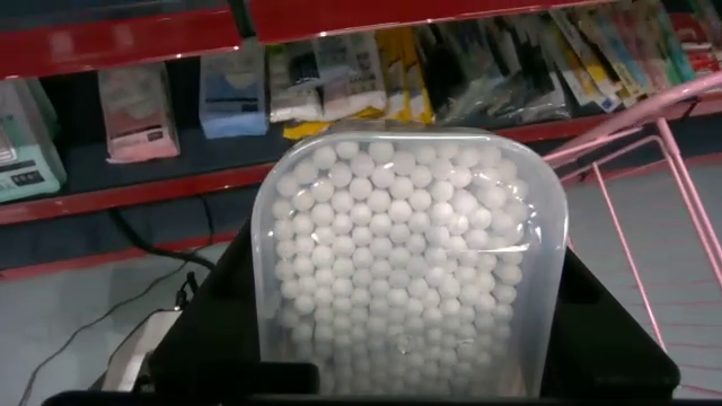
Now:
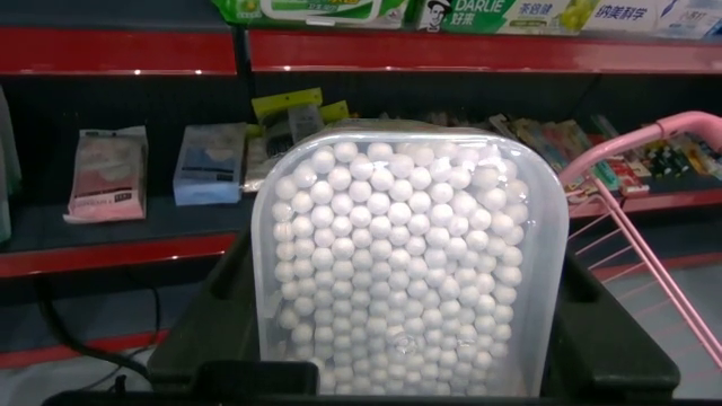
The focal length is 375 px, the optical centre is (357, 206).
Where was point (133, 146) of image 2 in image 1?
[152, 75]
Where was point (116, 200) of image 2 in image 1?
[150, 139]
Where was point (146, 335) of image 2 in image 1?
[202, 238]
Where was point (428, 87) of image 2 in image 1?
out of view
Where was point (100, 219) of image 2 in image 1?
[140, 158]
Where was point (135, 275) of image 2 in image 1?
hidden
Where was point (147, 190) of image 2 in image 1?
[176, 122]
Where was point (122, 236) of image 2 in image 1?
[163, 173]
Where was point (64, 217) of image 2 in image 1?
[107, 160]
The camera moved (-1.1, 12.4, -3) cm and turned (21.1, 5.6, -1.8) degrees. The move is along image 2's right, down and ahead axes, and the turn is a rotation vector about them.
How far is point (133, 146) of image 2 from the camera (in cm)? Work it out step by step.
Same point in image 1: (152, 75)
Lens distortion: small
Corrected for the turn = (152, 75) rotated by (-21.1, -5.6, 1.8) degrees = (118, 208)
Shift in y = 208 - 146 = 62 px
Pixels from centre = 208 - 206 = 2 px
Depth = (focal length * move down - pixels from centre * move ahead) / shift = (375 * 12.4 - 2 * (-3)) / 62 = (4650 - (-6)) / 62 = 4656 / 62 = 75.1 cm
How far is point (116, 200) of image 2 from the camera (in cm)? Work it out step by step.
Same point in image 1: (150, 139)
Lens distortion: small
Corrected for the turn = (150, 139) rotated by (-21.1, -5.6, 1.8) degrees = (99, 271)
Shift in y = 271 - 200 = 71 px
Pixels from centre = 271 - 206 = 65 px
Depth = (focal length * move down - pixels from centre * move ahead) / shift = (375 * 12.4 - 65 * (-3)) / 71 = (4650 - (-195)) / 71 = 4845 / 71 = 68.2 cm
